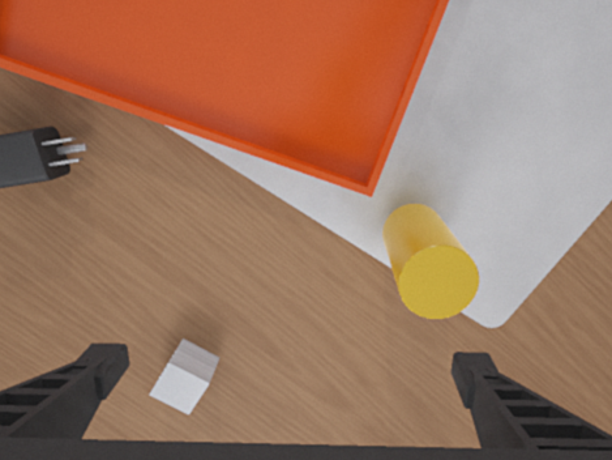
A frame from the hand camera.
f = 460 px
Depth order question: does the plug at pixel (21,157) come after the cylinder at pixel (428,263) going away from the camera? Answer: Yes.
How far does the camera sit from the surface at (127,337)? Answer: 35.1 cm from the camera.
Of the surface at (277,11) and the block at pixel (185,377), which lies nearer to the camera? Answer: The surface at (277,11), by the look of it.
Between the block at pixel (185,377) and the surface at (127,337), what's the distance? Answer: ~6.2 cm
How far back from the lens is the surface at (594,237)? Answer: Around 30.7 cm.
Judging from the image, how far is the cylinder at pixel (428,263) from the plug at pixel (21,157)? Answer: I get 24.3 cm.
